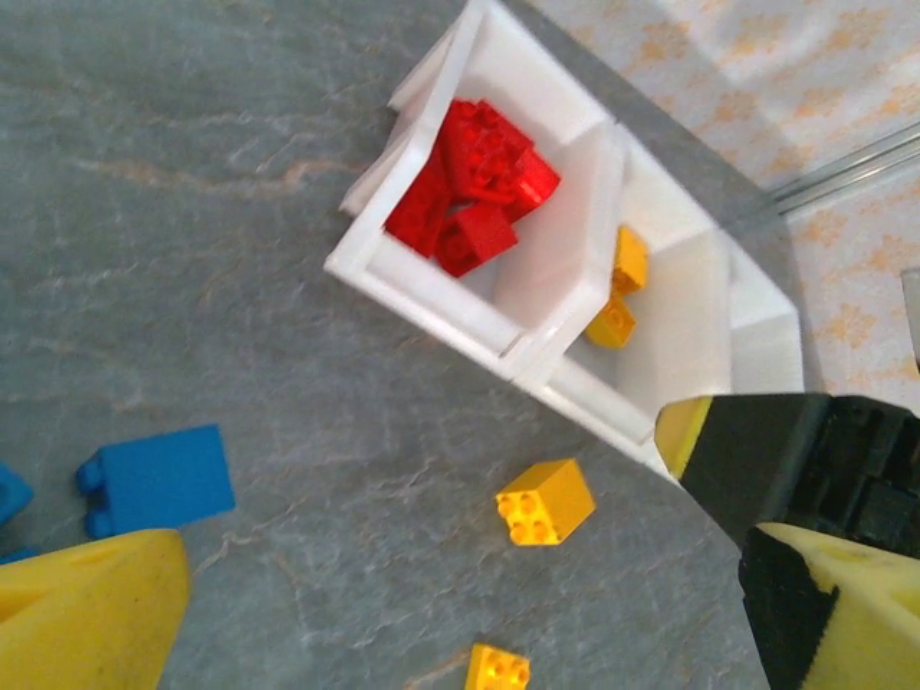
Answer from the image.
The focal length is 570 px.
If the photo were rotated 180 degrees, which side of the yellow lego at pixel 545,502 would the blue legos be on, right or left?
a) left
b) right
b
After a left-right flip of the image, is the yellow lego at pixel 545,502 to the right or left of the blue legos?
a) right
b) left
b
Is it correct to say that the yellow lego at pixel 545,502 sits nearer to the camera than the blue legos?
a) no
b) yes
a
